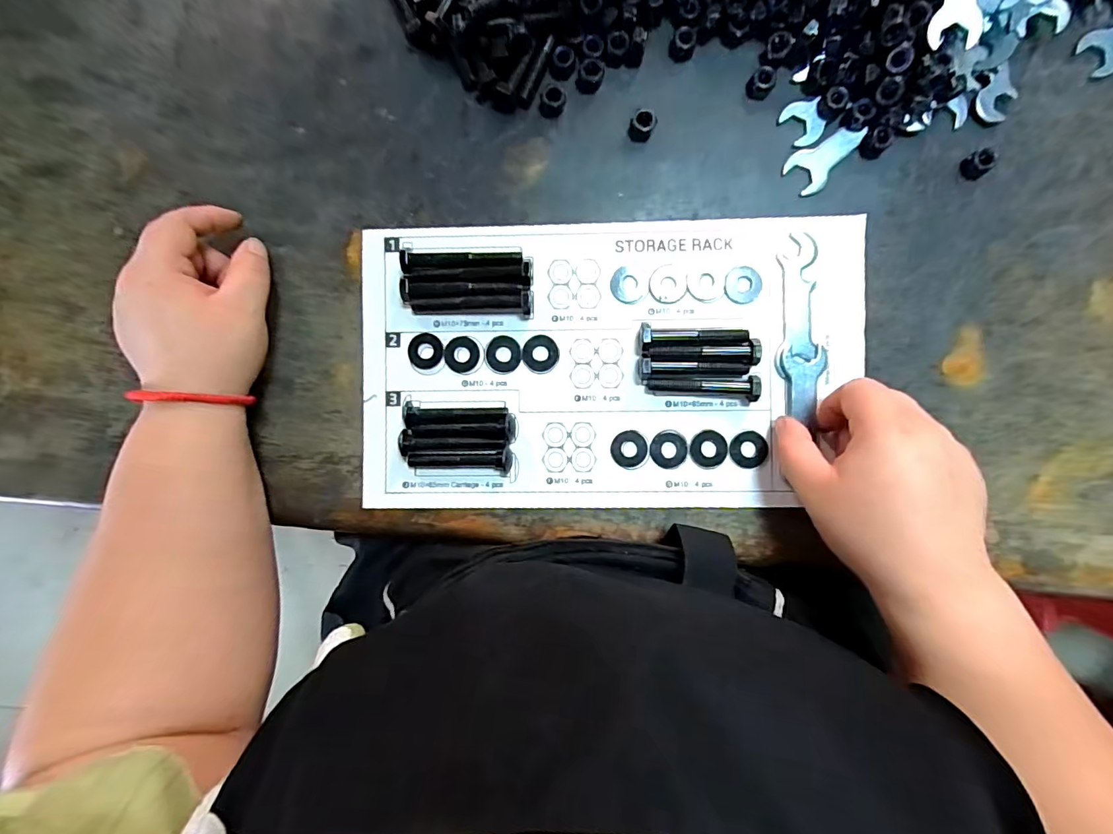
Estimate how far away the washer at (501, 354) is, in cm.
32.3
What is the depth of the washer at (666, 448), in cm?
31.7
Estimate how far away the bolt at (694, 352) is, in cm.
31.2
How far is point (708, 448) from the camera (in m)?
0.31
